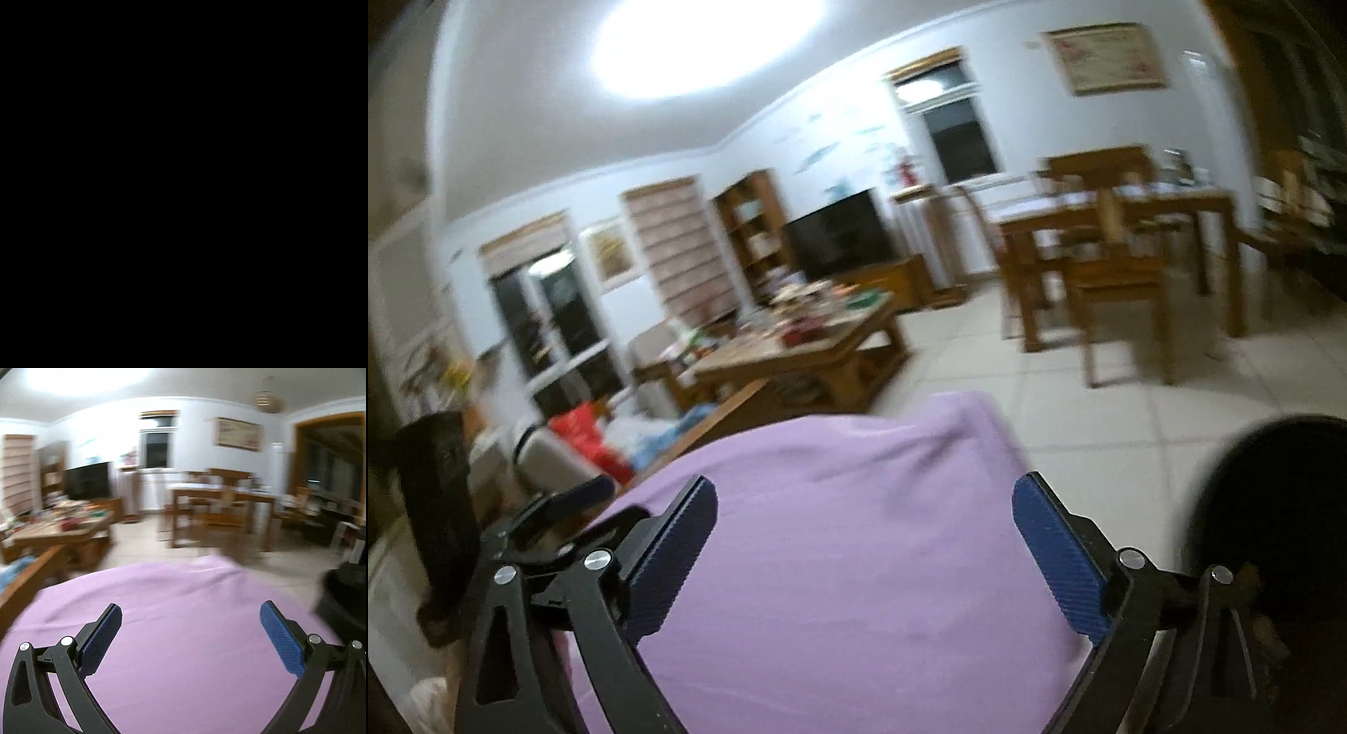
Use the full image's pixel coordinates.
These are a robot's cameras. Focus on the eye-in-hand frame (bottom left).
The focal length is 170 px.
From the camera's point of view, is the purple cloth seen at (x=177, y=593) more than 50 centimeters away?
No.

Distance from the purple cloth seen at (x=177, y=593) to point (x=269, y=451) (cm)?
Approximately 407.1 centimeters.

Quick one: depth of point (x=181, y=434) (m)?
Approximately 2.987 meters.

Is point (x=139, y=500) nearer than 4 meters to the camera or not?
Yes.

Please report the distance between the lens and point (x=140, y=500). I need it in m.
Approximately 3.332 meters.

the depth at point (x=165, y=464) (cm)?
Approximately 327.8 centimeters.

